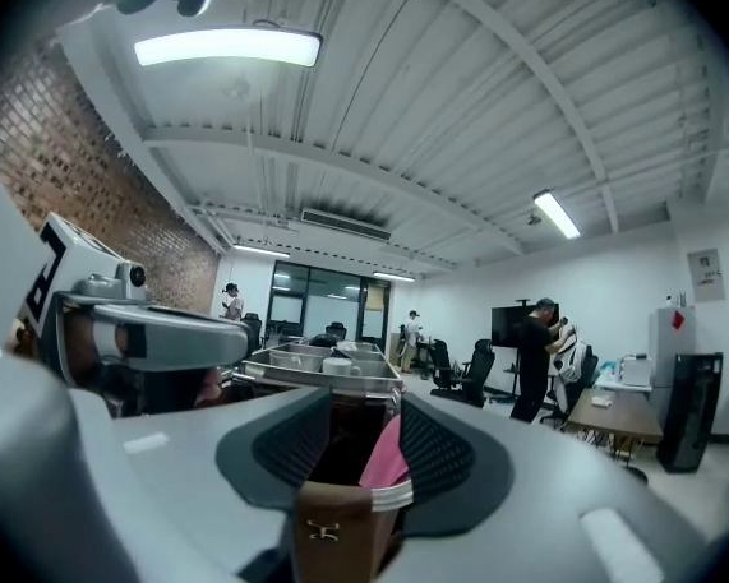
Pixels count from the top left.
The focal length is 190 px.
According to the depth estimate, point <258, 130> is 1.5 m from the camera.
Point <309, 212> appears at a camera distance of 2.8 m.
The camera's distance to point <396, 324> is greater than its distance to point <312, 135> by 2.6 m.
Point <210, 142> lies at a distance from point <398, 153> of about 2.1 m.
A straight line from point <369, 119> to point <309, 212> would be 1.7 m long.
